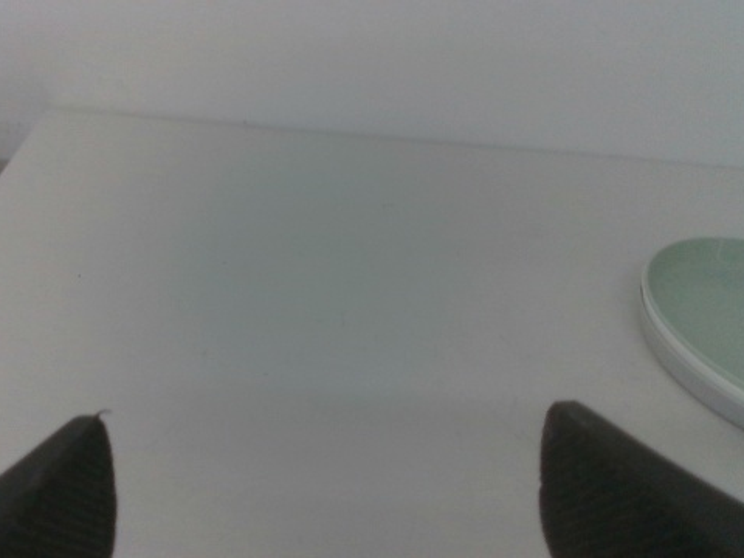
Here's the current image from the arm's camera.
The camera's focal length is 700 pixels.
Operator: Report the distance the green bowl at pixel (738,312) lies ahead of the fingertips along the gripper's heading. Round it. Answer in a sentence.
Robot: Measured along the approach axis, the fingertips are short of the green bowl at pixel (738,312) by 0.32 metres.
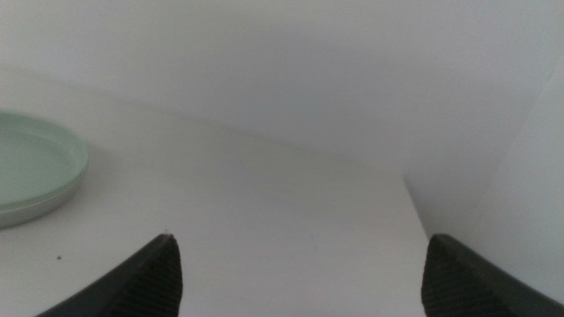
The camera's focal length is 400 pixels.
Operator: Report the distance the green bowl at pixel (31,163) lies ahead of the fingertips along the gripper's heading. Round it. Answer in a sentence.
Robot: Measured along the approach axis, the fingertips are short of the green bowl at pixel (31,163) by 0.28 metres.
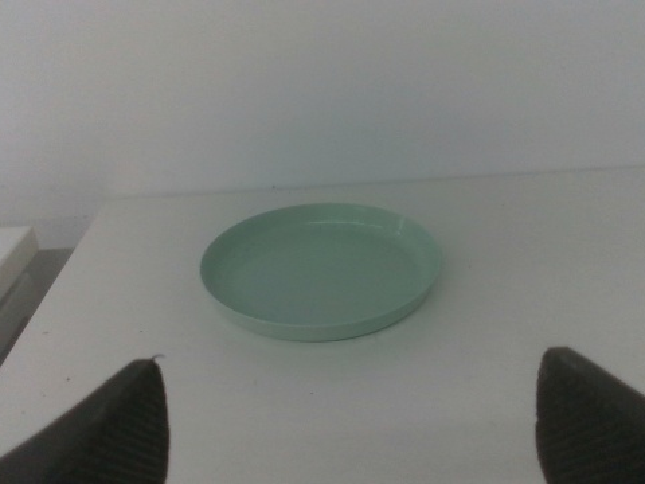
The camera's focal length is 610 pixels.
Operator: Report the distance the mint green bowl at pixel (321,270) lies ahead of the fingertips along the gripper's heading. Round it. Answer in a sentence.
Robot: Measured along the approach axis, the fingertips are short of the mint green bowl at pixel (321,270) by 0.34 metres.
